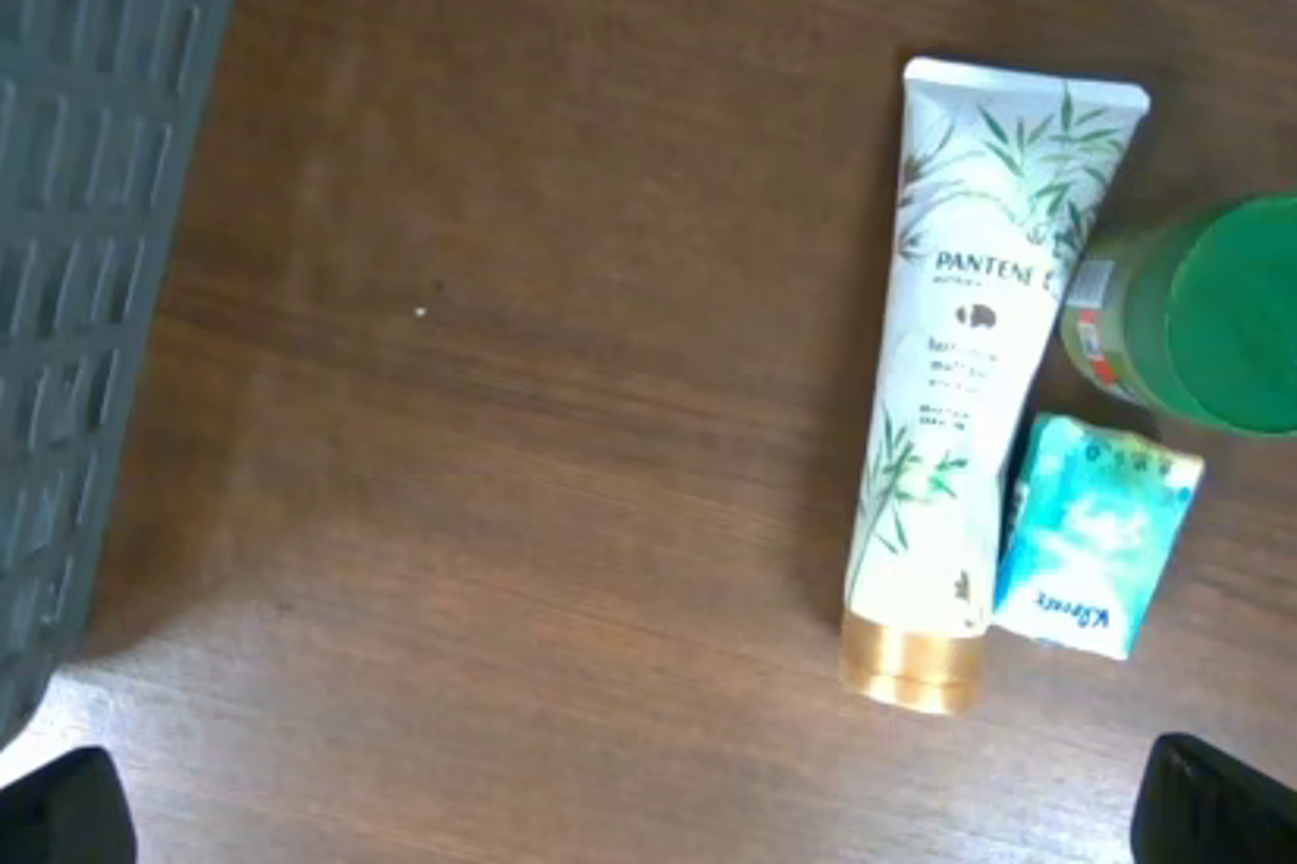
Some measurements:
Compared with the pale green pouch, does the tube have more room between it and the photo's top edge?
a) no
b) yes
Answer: a
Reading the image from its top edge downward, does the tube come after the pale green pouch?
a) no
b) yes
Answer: a
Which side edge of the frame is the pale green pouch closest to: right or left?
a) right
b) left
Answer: a
